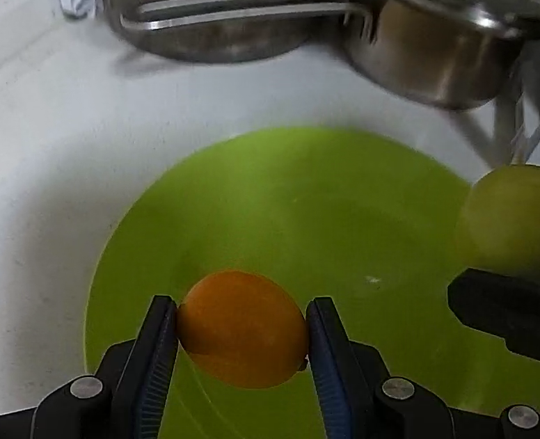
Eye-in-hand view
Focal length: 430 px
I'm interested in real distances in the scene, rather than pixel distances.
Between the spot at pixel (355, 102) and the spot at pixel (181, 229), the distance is 16.7 cm.
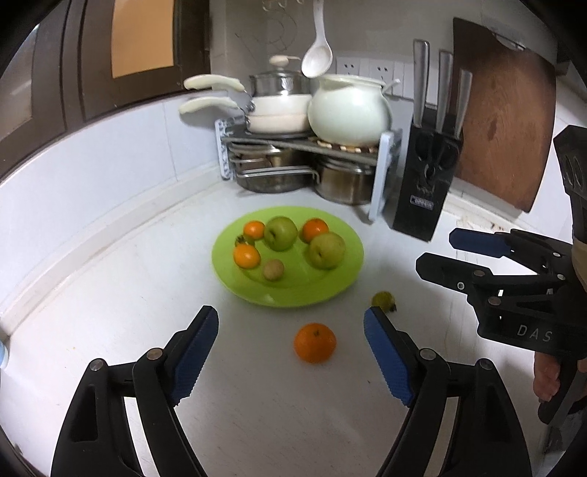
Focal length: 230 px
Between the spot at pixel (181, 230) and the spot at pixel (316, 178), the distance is 29.9 cm.
